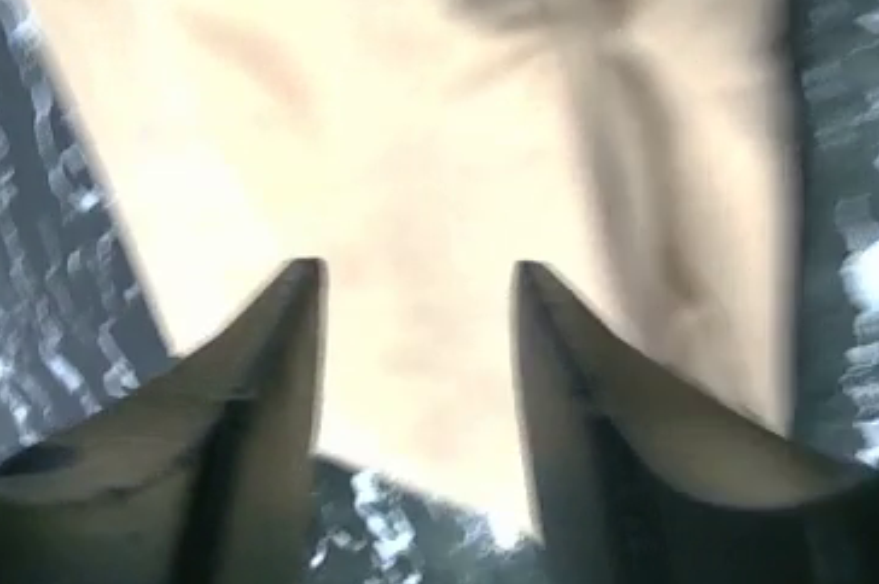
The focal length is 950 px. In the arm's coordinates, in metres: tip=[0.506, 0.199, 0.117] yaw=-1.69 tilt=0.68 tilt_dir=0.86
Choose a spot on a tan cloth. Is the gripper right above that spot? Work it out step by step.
Tan cloth: pixel (421, 22)
Where the gripper would land: (621, 95)
Error right in the image ~ -0.050 m
Error up in the image ~ 0.007 m
Image right, in the arm's axes = (cos(yaw), sin(yaw)) = (cos(-1.69), sin(-1.69)) = (-0.119, -0.993)
Image up, in the arm's axes = (-sin(yaw), cos(yaw)) = (0.993, -0.119)
Move = error right * image right + error up * image up = -0.050 * (-0.119, -0.993) + 0.007 * (0.993, -0.119) = (0.013, 0.049) m
Target = tip + move = (0.506, 0.199) + (0.013, 0.049) = (0.519, 0.248) m
Length of the move = sqrt(0.013**2 + 0.049**2) = 0.051 m
Lined up (within 0.02 m)? 0.051 >= 0.02, so no
